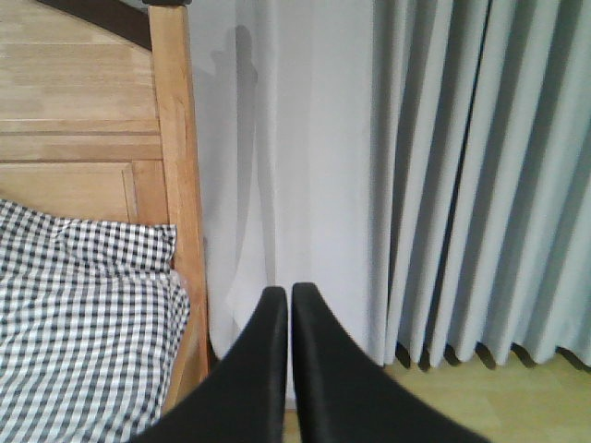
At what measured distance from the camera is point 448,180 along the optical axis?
1182 millimetres

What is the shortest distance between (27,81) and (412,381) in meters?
1.271

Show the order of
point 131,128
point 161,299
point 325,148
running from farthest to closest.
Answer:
point 325,148 → point 131,128 → point 161,299

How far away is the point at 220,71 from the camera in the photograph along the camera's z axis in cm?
101.8

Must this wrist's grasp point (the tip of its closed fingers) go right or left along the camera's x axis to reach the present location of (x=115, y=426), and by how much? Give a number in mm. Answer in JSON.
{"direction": "left", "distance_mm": 220}

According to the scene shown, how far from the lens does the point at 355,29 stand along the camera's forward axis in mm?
981

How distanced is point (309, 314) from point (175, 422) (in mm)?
42

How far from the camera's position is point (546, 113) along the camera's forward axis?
1172 millimetres

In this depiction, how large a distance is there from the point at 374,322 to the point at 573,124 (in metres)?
0.746

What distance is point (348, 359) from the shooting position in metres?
0.081

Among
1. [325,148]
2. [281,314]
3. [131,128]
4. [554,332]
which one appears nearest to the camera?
[281,314]

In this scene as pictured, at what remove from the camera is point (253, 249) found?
3.610ft

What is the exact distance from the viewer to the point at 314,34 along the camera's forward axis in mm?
989

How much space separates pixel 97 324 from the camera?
77.1 centimetres

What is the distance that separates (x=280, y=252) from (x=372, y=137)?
366mm

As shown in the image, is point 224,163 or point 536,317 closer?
point 224,163

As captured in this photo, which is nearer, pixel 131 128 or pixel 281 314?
pixel 281 314

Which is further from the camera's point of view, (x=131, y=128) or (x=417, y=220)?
(x=417, y=220)

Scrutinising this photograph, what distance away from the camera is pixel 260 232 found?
3.564 ft

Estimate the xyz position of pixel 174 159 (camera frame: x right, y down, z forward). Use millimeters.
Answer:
(-226, -86, 930)

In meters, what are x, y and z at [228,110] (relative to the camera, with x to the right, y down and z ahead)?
(-0.130, -0.209, 1.047)

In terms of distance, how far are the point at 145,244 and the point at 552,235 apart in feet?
3.650

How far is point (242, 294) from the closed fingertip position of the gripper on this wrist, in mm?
1020

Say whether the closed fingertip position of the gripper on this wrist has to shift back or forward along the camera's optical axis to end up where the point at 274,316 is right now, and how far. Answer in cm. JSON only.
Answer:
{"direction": "back", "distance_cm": 2.3}

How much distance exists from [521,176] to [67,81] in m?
1.135

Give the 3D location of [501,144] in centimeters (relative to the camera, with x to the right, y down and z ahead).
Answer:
(55.4, -14.6, 117.9)

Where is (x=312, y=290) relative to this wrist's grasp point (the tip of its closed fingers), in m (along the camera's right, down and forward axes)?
(0.006, -0.008, -0.007)
